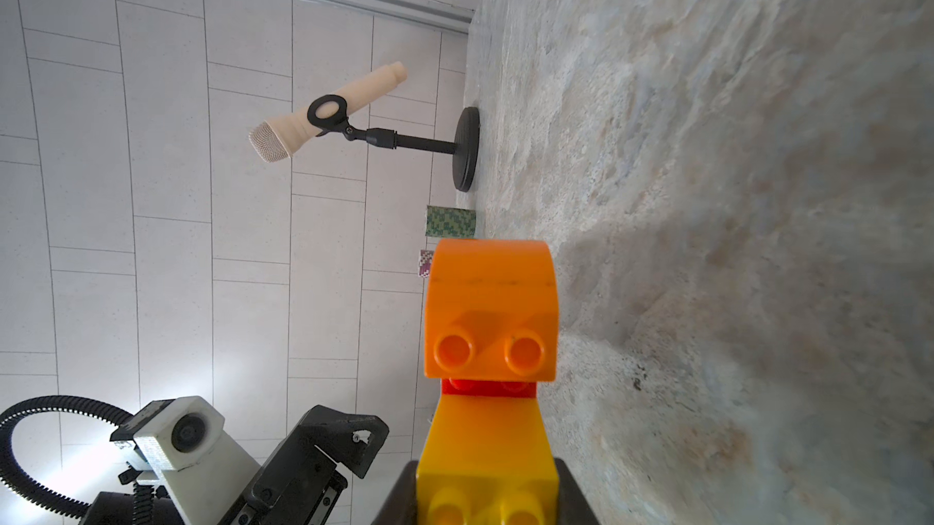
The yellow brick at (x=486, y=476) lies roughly 0.7 in from the fingertips.
